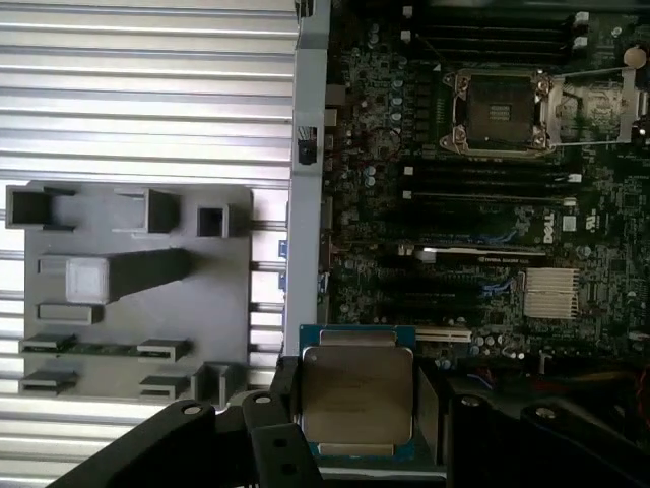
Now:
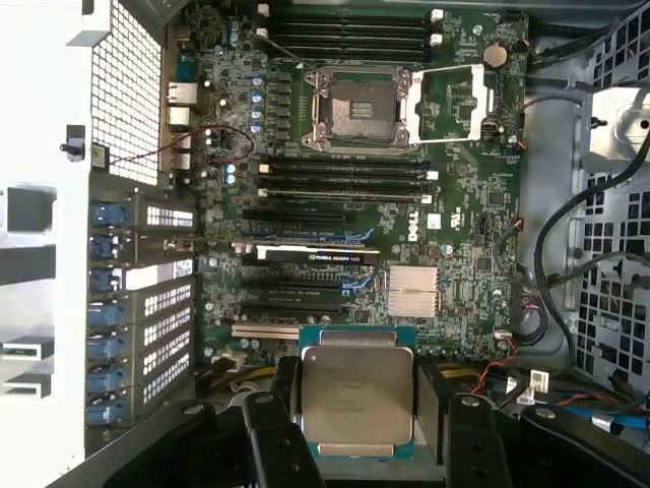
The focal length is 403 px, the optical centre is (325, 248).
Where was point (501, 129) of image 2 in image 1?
[642, 132]
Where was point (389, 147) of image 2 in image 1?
[526, 150]
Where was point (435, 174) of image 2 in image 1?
[578, 176]
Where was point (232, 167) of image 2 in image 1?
[372, 169]
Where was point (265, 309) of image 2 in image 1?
[401, 311]
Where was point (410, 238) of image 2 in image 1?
[546, 240]
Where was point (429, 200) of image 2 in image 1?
[573, 203]
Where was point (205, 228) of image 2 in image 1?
[341, 230]
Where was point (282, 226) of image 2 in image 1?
[418, 228]
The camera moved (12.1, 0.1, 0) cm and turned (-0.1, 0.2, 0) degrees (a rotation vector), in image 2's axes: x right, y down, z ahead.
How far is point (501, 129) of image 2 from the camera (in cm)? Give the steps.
In image 1: (642, 132)
Lens distortion: small
Corrected for the turn = (642, 132) rotated by (0.1, -0.2, 0) degrees = (640, 132)
Parallax in x = 640 - 501 = 139 px
Pixels from centre = 640 - 325 = 315 px
Depth = (focal length * move right - pixels from centre * move ahead) / parallax = (403 * 12.1 - 315 * 0) / 139 = (4876.3 - 0) / 139 = 4876.3 / 139 = 35.1 cm
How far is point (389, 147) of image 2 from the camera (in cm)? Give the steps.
In image 1: (526, 150)
Lens distortion: small
Corrected for the turn = (526, 150) rotated by (0.1, -0.2, 0) degrees = (524, 149)
Parallax in x = 524 - 389 = 135 px
Pixels from centre = 524 - 325 = 199 px
Depth = (focal length * move right - pixels from centre * move ahead) / parallax = (403 * 12.1 - 199 * 0) / 135 = (4876.3 - 0) / 135 = 4876.3 / 135 = 36.1 cm
